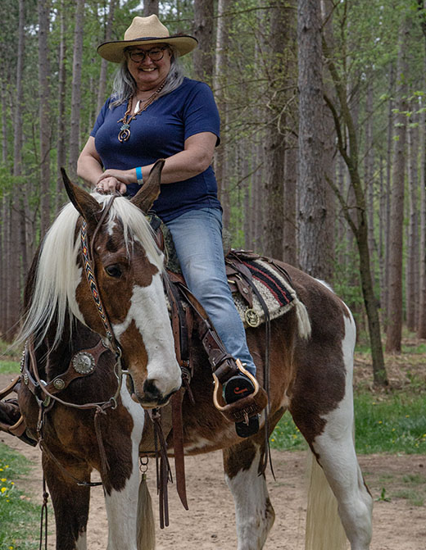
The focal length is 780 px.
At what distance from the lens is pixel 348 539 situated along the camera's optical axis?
15.0ft

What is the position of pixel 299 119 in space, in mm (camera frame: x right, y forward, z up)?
(1083, 9944, 1949)

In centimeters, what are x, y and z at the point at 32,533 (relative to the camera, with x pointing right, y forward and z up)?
(-145, 618, -206)

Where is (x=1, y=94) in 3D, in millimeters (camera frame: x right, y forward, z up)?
(-9946, 37013, 8454)

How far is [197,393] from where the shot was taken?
3.87m

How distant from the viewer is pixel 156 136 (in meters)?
3.86

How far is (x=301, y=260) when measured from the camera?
389 inches

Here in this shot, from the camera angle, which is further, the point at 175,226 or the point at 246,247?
the point at 246,247

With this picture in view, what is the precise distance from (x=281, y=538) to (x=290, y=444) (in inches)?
152

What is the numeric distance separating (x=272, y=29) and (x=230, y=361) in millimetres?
10627

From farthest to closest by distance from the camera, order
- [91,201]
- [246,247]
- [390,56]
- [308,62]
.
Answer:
[246,247] → [390,56] → [308,62] → [91,201]

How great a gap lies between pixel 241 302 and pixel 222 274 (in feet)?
1.13

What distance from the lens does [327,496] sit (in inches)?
182

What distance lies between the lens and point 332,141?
47.8 ft

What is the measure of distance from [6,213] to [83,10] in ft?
55.9

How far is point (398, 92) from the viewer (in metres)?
31.0

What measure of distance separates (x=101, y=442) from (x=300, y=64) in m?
7.42

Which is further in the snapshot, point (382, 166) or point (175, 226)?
point (382, 166)

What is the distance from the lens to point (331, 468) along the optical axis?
177 inches

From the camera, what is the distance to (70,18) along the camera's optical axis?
29551mm

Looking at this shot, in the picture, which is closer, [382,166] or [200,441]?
[200,441]

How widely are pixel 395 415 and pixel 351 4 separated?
301 inches

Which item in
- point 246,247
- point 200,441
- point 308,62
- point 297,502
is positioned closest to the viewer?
point 200,441
